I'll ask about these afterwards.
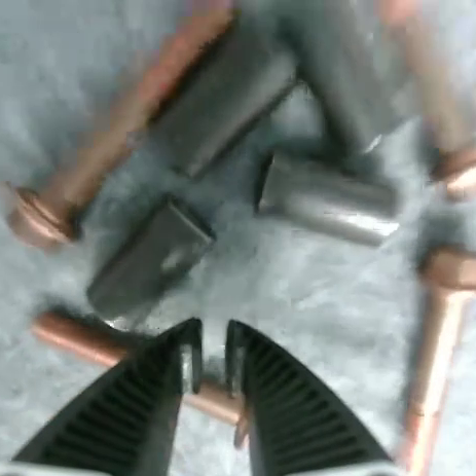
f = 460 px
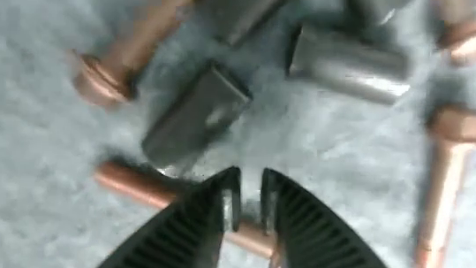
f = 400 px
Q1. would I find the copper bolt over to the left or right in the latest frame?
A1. right

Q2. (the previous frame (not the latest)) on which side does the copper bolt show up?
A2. right

